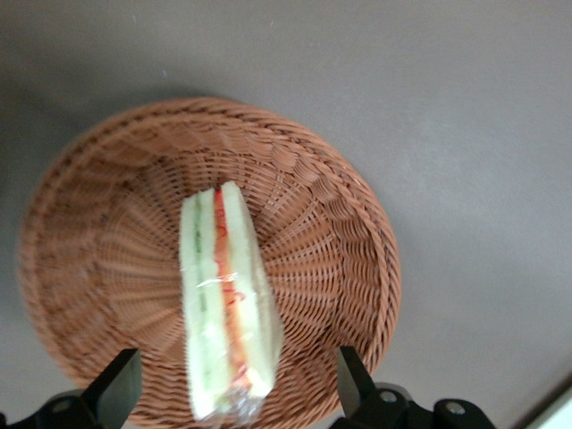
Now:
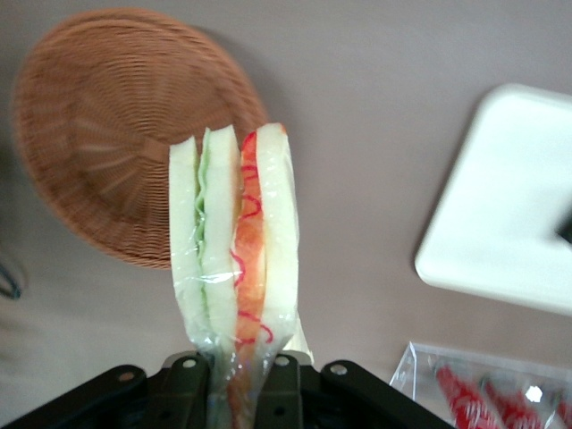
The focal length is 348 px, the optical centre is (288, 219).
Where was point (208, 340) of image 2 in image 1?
moved
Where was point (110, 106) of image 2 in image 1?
[174, 203]
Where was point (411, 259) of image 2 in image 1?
out of view
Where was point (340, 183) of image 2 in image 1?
[420, 375]
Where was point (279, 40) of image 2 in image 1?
[424, 202]
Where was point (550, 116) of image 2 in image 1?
out of view
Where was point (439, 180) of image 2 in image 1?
[532, 405]
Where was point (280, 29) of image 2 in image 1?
[430, 191]
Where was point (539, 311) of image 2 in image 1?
out of view
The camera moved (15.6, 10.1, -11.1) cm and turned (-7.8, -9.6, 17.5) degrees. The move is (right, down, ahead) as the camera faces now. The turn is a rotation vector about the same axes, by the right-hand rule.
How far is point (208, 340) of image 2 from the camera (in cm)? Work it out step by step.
Same point in image 1: it moved, so can't triangulate
Depth by eye ≈ 11.5 cm
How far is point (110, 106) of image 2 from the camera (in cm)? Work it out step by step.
Same point in image 1: (174, 203)
Lens distortion: small
Corrected for the turn = (174, 203) rotated by (7.8, 9.6, -17.5) degrees = (228, 183)
Disparity in x = 228 - 110 = 118 px
Pixels from centre = 228 - 288 = -60 px
Depth = (focal length × move right - pixels from centre × move ahead) / disparity = (348 × 15.6 - (-60) × (-11.1)) / 118 = (5428.8 - 666) / 118 = 4762.8 / 118 = 40.4 cm
